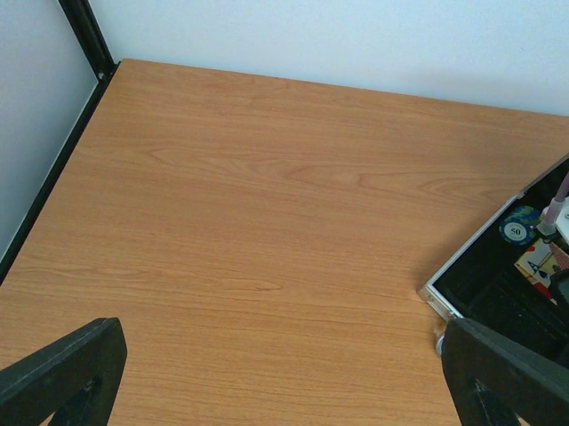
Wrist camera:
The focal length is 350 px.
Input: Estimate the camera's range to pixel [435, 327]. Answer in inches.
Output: 16.0 in
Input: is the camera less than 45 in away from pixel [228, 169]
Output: yes
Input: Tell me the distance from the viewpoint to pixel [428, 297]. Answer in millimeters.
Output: 411 mm
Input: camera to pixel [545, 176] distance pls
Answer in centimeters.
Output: 42.6 cm
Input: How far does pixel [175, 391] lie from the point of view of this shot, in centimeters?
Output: 35.5 cm
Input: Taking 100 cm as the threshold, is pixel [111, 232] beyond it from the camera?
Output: no
